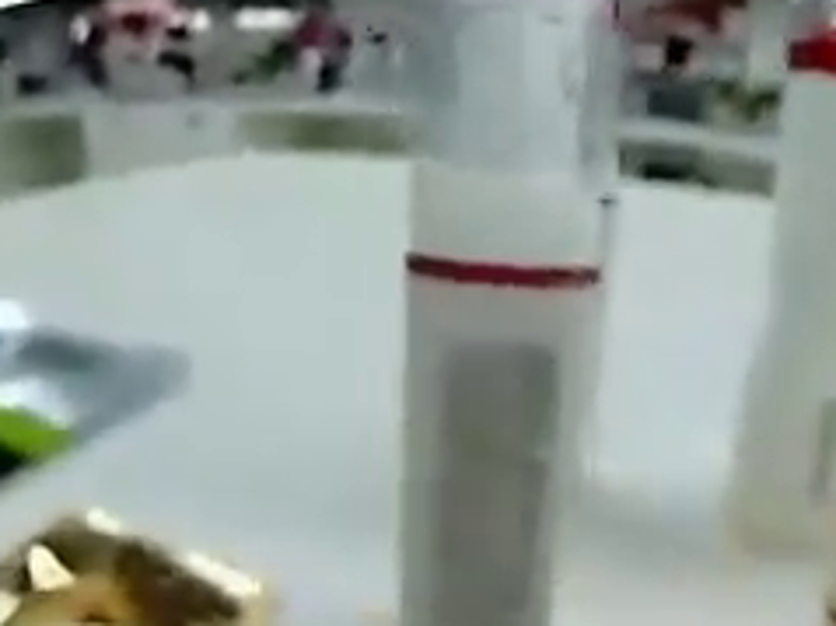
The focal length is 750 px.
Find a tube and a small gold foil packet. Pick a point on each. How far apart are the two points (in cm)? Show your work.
Tube: at (505, 208), depth ≈ 9.9 cm
Small gold foil packet: at (99, 610), depth ≈ 15.0 cm
Offset across the image ≈ 11.3 cm
Depth offset = 15.0 − 9.9 = 5.1 cm
Distance = √(offset across the image² + depth offset²) = √(11.3² + 5.1²) = 12.4 cm
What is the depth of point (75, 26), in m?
3.842
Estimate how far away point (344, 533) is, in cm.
18.8
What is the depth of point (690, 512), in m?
0.202
